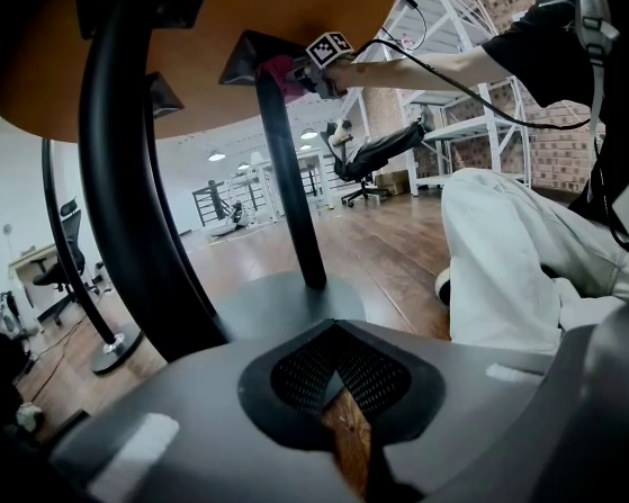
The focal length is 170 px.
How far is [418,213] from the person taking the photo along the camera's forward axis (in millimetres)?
1059

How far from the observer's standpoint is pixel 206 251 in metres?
1.55

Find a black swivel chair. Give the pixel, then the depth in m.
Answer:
(366,162), 1.602 m

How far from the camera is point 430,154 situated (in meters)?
1.72

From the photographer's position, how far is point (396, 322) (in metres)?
0.34

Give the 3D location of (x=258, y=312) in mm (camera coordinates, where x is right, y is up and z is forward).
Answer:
(-175, -188, 509)

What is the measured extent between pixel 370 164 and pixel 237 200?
84.37 inches

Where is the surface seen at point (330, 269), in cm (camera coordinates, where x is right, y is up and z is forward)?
(6.0, -7.0, 65.7)

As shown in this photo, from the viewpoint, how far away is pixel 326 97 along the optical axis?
348mm

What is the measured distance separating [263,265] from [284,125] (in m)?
0.66

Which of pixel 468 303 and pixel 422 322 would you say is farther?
pixel 422 322

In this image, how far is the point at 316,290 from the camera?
0.54m

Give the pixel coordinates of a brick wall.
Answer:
(550, 153)

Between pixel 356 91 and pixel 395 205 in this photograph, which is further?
pixel 356 91

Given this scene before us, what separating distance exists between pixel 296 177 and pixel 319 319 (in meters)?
0.39

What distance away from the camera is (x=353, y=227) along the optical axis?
3.580 feet

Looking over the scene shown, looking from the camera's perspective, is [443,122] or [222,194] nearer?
[443,122]

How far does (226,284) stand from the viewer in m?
0.77

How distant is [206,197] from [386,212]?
13.590ft
